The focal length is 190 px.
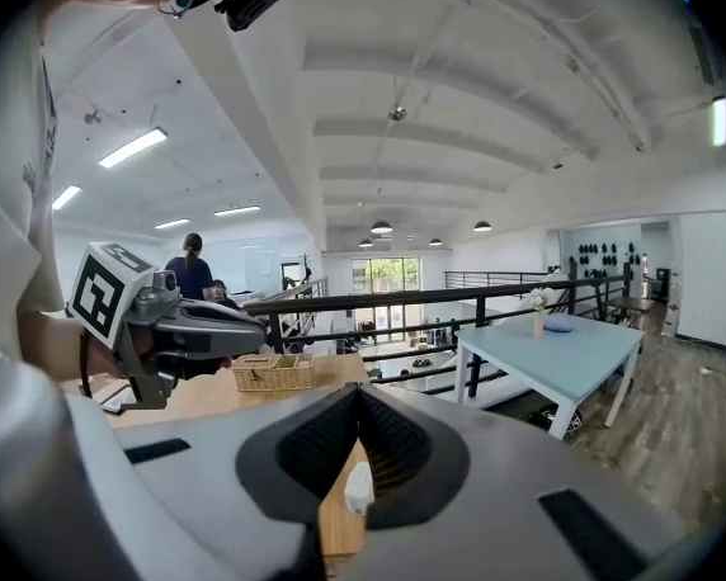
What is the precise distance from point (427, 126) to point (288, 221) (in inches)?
182.95

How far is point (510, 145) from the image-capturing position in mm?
2928

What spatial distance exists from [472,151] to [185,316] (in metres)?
4.958

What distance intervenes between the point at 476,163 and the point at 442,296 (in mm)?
4712

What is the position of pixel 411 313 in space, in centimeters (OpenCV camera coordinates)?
(244.1, 116.8, 938.7)

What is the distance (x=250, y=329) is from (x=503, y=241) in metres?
7.299

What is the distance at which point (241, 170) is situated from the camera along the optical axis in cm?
382.1

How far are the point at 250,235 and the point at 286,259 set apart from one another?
144.5 cm

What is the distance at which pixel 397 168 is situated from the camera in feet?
14.555

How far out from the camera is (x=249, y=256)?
5731mm

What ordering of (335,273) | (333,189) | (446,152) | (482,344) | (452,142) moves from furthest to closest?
1. (335,273)
2. (333,189)
3. (446,152)
4. (452,142)
5. (482,344)

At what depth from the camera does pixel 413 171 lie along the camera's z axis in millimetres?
4617

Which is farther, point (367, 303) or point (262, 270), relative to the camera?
point (262, 270)

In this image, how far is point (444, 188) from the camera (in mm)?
5274

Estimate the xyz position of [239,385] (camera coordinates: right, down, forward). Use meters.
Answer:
(-0.474, 0.362, 0.614)

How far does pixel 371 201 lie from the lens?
243.39 inches

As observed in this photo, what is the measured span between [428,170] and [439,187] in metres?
0.935

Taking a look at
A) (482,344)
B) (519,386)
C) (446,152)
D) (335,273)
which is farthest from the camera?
(335,273)

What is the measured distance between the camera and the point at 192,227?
5135 millimetres

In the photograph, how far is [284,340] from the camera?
1.170 meters

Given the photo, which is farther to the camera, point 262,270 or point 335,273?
point 335,273

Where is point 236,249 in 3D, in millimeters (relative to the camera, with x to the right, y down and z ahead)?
(-4208, -1394, 5658)

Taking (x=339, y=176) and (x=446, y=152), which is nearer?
(x=446, y=152)
